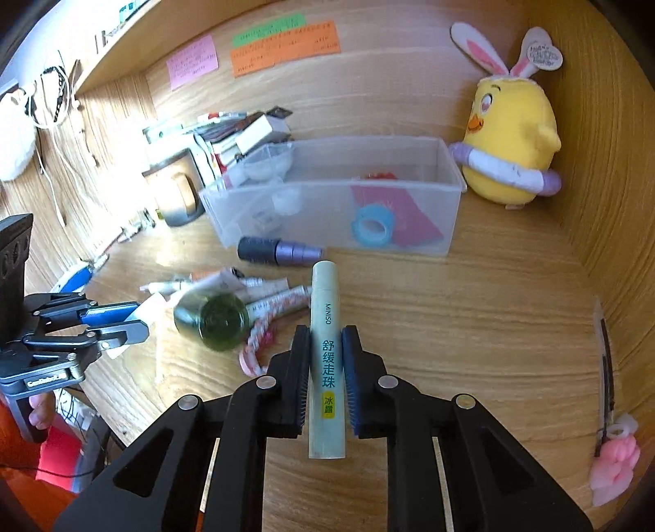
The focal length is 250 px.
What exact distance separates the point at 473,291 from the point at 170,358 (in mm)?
264

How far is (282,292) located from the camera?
0.665 feet

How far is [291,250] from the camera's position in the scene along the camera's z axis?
0.231m

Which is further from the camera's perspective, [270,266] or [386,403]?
[270,266]

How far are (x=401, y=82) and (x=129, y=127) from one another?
22.43 inches

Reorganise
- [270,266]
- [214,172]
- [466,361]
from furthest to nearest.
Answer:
[214,172] → [270,266] → [466,361]

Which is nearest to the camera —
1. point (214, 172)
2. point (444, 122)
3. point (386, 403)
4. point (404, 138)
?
point (386, 403)

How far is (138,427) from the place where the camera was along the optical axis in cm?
13.0

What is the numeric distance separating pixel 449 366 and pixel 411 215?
0.401 feet

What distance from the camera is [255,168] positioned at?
1.067ft

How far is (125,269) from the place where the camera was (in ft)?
1.021

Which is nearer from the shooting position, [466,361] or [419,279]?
[466,361]

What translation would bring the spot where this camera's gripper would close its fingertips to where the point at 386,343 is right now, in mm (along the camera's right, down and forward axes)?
(43, 13, 37)

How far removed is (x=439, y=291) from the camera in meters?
0.190

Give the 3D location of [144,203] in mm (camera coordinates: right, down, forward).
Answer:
(-416, -157, 467)

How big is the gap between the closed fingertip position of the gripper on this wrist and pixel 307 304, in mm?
74

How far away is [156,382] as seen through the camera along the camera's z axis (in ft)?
0.536

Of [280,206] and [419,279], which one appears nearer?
[419,279]

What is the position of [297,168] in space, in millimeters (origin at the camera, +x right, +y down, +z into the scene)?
(-38, -154, 358)

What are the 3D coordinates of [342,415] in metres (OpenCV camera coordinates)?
(0.008, 0.061, 0.095)

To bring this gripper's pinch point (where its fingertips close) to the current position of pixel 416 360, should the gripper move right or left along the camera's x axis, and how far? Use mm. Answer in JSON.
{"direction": "right", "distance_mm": 60}

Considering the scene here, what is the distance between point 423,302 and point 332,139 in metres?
0.249

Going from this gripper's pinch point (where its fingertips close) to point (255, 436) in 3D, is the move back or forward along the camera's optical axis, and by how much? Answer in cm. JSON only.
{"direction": "back", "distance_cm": 7.4}

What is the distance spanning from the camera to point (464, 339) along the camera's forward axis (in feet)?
0.508

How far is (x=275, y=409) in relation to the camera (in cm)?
6.9

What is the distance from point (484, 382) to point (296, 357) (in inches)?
4.93

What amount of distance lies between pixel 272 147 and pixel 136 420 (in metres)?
0.377
